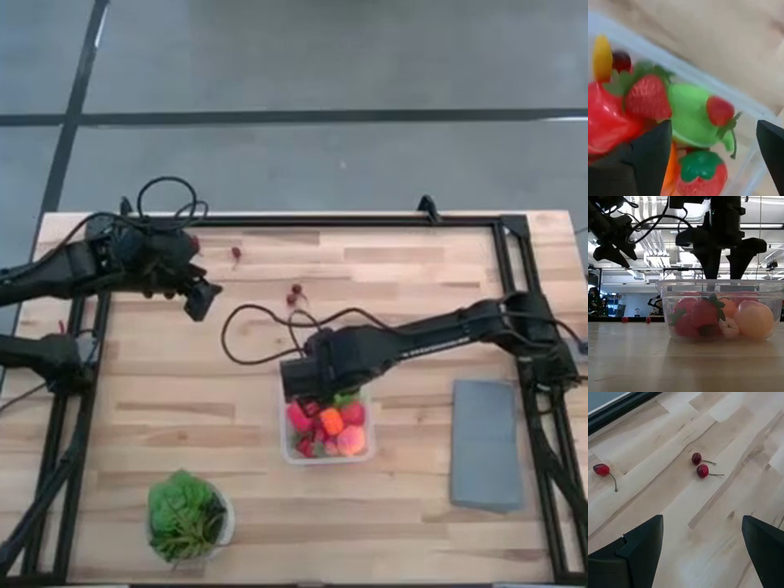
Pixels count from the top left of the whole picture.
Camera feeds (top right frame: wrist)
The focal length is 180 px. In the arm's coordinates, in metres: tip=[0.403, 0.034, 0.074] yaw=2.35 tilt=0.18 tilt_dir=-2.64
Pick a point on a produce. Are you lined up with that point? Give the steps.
Produce: pixel (647, 115)
Spot straight below the gripper: (714, 113)
Gap right in the image ~ -0.050 m
Gap up in the image ~ 0.001 m
Image right, in the arm's axes = (cos(yaw), sin(yaw)) = (cos(2.35), sin(2.35)) = (-0.703, 0.711)
Image up, in the arm's axes = (-sin(yaw), cos(yaw)) = (-0.711, -0.703)
Move = gap right * image right + gap up * image up = -0.050 * (-0.703, 0.711) + 0.001 * (-0.711, -0.703) = (0.034, -0.036) m
New position = tip + move = (0.403, 0.034) + (0.034, -0.036) = (0.437, -0.002) m
Distance to move = sqrt(0.034**2 + (-0.036)**2) = 0.050 m
Lined up (within 0.02 m)? 0.050 >= 0.02, so no
